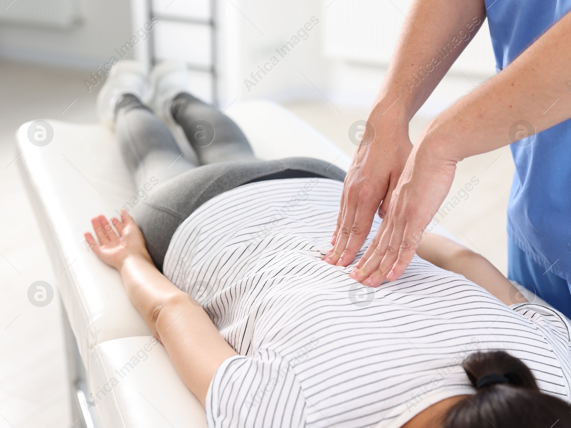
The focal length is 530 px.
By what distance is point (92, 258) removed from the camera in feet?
3.94

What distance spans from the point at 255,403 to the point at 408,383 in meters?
0.22

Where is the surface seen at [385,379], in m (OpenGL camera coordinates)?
(0.14, -0.23, -0.74)

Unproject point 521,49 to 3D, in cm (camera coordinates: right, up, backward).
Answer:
(41, 29, -93)

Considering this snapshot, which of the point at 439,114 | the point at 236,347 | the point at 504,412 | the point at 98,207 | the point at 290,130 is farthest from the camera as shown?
the point at 290,130

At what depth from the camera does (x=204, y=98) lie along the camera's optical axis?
3861 millimetres

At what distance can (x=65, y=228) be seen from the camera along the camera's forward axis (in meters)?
1.26

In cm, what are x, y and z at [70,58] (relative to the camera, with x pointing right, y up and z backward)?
(-177, 128, -437)

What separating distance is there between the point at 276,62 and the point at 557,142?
309 cm

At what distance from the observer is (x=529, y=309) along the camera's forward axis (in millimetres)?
982

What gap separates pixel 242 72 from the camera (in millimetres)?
3639

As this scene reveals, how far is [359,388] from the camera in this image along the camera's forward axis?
2.41ft

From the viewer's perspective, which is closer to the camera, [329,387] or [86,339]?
[329,387]

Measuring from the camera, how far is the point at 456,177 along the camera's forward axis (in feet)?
9.43

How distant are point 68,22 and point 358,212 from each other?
13.1 feet

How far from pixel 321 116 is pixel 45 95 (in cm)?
195

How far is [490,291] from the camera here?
42.7 inches

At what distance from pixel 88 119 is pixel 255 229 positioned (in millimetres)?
2713

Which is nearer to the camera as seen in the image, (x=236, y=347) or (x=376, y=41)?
(x=236, y=347)

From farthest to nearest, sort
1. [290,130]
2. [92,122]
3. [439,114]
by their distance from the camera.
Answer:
[92,122] > [290,130] > [439,114]

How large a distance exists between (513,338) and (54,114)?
10.9 feet

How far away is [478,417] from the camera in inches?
25.1

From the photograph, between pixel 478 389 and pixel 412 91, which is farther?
pixel 412 91
